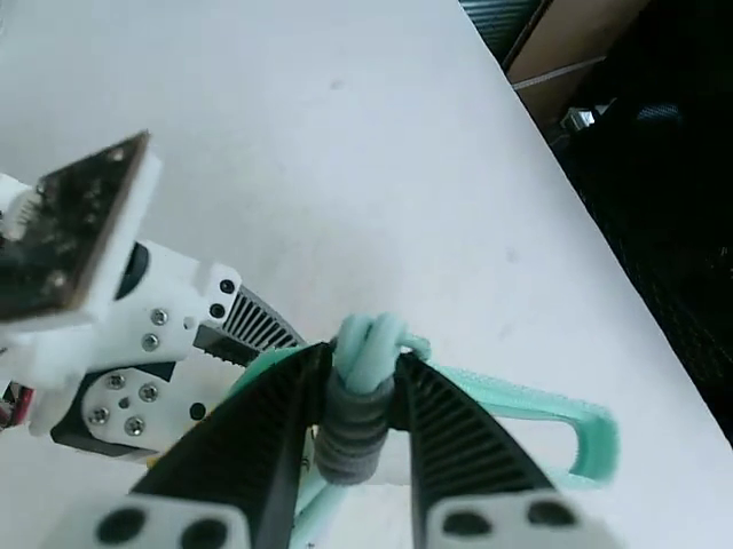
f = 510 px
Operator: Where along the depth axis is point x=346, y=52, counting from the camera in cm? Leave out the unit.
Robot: 47.3
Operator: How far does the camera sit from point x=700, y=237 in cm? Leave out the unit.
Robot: 56.5
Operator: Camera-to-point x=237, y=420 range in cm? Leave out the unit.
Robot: 10.0
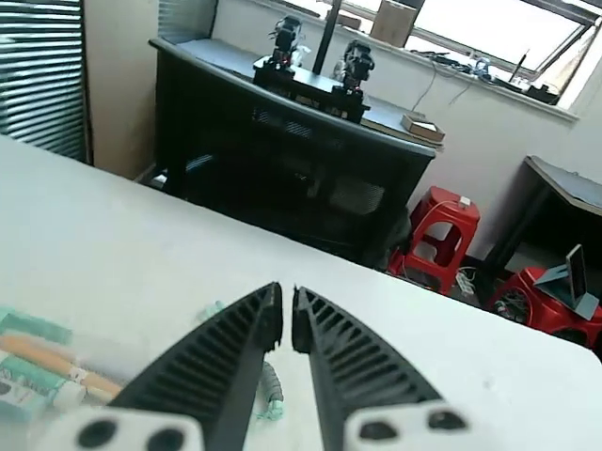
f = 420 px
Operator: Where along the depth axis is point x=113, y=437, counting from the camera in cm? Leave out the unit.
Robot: 7.1
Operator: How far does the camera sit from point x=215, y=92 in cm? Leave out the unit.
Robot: 63.8
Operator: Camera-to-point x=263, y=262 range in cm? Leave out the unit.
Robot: 52.6
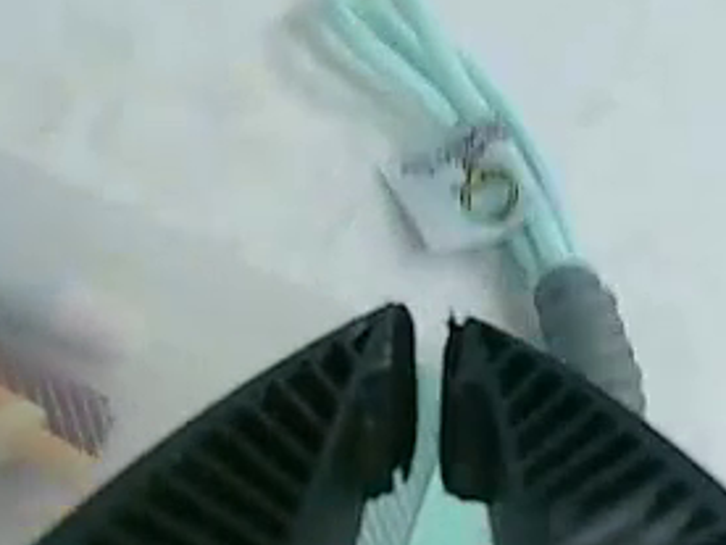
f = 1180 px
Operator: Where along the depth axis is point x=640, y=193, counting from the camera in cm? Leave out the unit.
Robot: 26.7
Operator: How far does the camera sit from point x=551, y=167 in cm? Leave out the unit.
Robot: 26.6
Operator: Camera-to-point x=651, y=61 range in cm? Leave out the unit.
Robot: 29.1
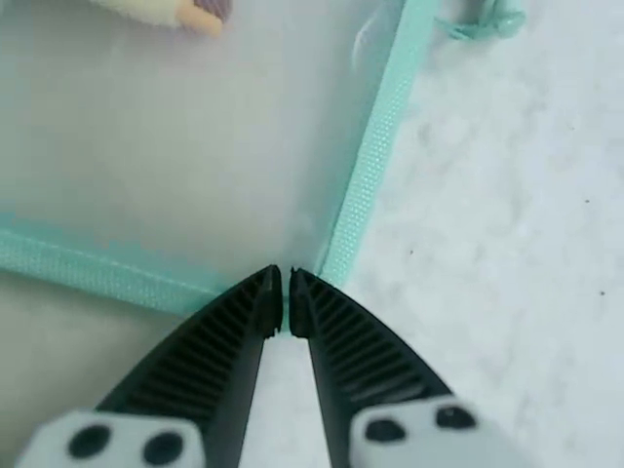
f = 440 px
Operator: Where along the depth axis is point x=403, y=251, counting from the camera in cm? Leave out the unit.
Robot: 14.3
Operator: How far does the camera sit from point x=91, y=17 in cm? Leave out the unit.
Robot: 14.1
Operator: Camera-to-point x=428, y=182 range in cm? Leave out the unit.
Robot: 14.6
